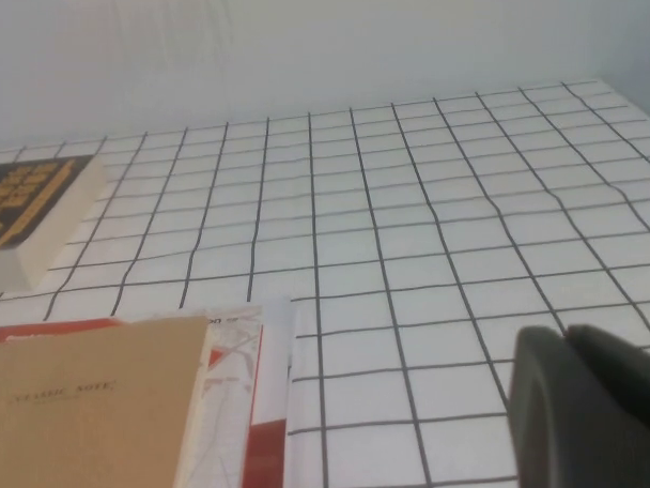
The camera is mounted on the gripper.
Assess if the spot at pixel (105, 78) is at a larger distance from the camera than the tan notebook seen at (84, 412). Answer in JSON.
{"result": true}
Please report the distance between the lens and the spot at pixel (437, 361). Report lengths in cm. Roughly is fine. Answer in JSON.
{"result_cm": 36}
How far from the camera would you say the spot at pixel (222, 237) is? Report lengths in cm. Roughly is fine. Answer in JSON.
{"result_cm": 50}
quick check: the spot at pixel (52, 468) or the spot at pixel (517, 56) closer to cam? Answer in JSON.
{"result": "spot at pixel (52, 468)"}
